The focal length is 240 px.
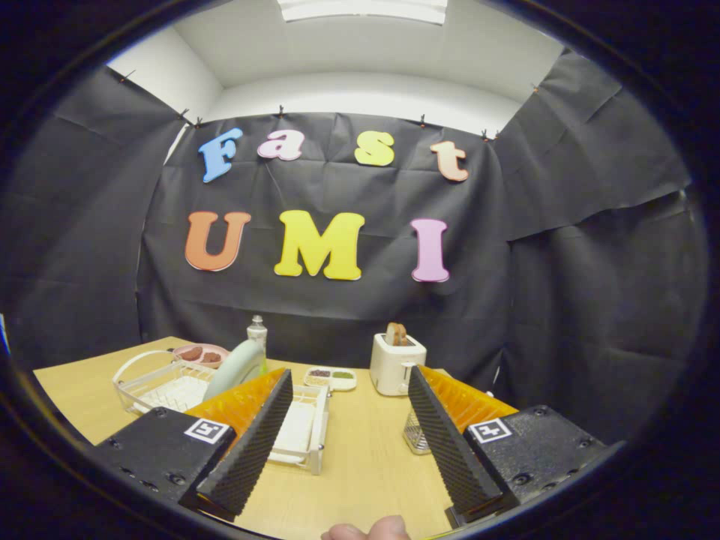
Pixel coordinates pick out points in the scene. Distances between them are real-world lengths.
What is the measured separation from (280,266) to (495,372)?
113.2 centimetres

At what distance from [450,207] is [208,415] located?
1143mm

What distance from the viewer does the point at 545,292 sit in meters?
0.716

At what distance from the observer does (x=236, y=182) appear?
3.056ft

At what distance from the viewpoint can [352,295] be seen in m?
0.948

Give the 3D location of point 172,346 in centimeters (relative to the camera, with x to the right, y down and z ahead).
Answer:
(-71.4, 33.0, 66.2)

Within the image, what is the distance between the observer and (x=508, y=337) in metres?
0.913

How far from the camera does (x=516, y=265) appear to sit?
3.062 ft

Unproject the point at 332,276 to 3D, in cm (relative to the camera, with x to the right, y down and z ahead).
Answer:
(-10.8, 2.9, 95.1)

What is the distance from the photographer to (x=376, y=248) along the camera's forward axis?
984 millimetres

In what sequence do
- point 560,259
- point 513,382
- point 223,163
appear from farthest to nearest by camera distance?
point 223,163
point 513,382
point 560,259

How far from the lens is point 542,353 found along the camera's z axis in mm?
658

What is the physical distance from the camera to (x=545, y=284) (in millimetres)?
723

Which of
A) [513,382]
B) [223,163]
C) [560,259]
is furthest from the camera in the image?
[223,163]

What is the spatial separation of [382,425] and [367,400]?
13.9cm

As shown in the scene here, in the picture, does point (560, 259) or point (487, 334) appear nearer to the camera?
point (560, 259)

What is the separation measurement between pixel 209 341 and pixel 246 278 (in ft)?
1.196

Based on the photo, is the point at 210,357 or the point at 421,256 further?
the point at 421,256

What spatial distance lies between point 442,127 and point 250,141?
105.4 centimetres

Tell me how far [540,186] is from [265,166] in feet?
3.980

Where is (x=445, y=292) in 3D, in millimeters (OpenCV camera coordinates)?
(368, 110, 988)

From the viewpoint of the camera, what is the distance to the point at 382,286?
961 mm
